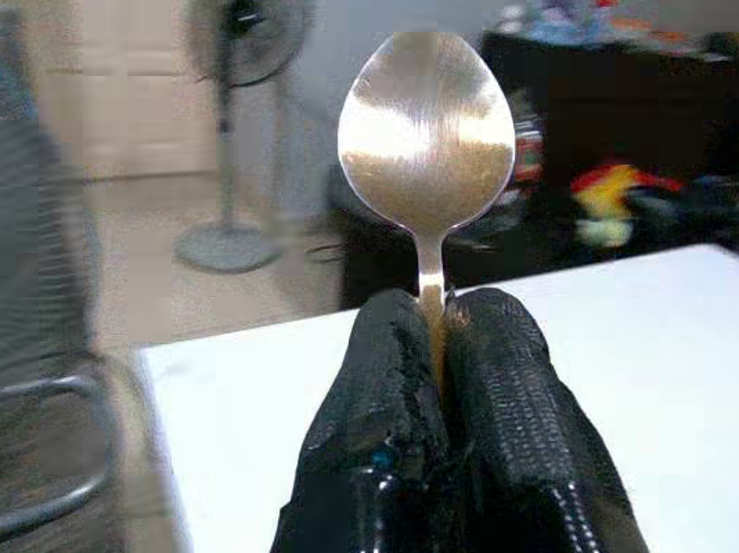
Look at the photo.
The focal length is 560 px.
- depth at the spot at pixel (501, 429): 6.2 cm.
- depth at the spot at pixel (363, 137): 12.1 cm.
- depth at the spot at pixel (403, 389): 6.7 cm.
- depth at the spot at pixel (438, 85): 12.1 cm.
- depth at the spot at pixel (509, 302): 9.0 cm.
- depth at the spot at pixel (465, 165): 11.8 cm.
